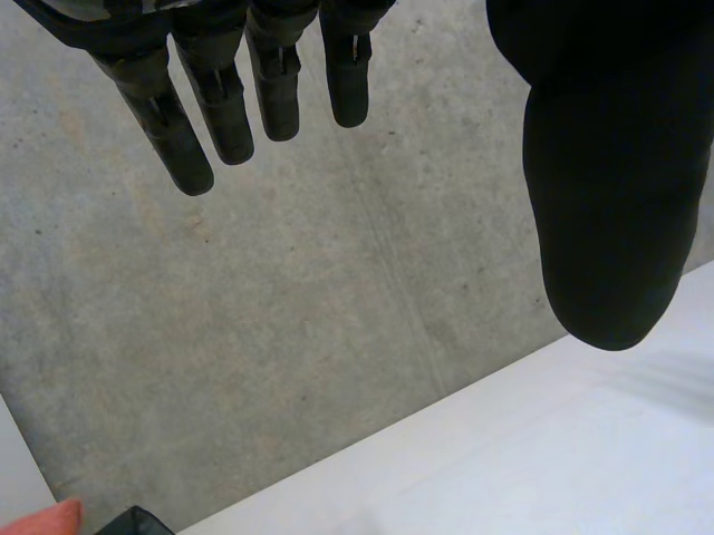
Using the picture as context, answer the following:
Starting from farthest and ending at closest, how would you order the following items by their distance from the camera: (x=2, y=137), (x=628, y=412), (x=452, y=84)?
(x=452, y=84) > (x=2, y=137) > (x=628, y=412)

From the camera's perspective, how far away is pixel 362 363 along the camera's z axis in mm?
686

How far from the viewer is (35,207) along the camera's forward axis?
587 millimetres

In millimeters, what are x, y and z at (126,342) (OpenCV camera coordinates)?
(-327, 101, 615)

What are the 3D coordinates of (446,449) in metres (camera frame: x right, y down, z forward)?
(0.113, 0.229, 0.558)

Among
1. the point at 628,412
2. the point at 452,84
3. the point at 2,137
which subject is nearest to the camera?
the point at 628,412

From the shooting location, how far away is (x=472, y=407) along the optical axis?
25.23 inches

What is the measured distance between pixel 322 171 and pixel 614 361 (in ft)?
1.633

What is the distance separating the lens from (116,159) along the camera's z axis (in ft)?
1.987

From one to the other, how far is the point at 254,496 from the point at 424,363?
325mm

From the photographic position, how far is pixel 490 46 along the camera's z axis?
0.713 m

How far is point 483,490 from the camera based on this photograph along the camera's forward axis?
1.497 feet

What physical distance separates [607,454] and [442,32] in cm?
63.5

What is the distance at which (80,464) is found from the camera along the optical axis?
0.608 metres

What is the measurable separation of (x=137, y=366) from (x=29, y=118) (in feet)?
1.198

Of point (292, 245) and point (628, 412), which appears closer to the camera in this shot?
point (628, 412)

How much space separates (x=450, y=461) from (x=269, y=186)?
0.449 meters

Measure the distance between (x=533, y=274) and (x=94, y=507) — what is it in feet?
2.488

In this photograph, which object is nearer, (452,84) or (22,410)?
(22,410)

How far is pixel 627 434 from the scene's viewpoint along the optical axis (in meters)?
0.452

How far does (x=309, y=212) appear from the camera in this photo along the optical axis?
0.663 meters

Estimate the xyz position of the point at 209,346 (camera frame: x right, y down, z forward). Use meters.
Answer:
(-0.217, 0.109, 0.638)
